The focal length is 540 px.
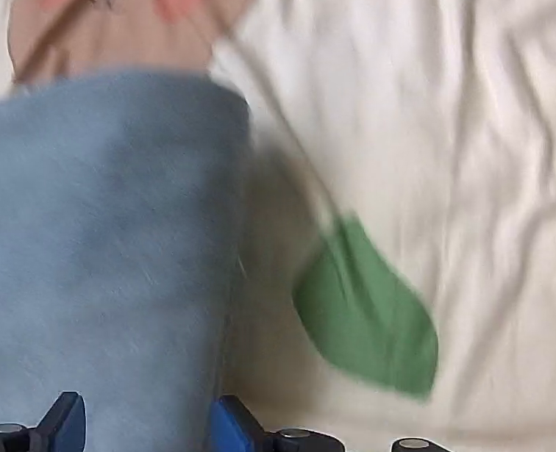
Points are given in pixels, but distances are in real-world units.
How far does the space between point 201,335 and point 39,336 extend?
7.2cm

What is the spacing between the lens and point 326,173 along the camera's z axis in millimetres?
250

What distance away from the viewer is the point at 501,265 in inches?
8.47

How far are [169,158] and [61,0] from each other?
20.3cm

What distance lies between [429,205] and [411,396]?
81 millimetres

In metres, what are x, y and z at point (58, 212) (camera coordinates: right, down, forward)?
(-0.095, -0.007, 0.224)

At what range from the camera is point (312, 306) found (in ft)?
0.767

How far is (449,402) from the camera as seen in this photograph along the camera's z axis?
0.203 metres

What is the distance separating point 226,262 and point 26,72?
0.214m

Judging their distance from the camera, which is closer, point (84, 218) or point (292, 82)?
point (84, 218)

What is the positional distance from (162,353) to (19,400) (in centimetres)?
6.8

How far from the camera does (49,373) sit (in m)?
0.205

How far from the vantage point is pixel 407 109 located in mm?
248

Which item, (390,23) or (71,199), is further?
(390,23)

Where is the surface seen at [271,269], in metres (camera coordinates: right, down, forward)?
(-0.003, 0.019, 0.244)

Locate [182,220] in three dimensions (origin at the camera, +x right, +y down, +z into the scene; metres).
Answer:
(-0.039, -0.002, 0.218)

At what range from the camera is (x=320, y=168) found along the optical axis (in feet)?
0.824

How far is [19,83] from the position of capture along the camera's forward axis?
1.067 ft

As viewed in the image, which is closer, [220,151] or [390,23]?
[220,151]

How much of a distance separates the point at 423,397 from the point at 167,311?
0.360 feet

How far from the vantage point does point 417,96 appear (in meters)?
0.248
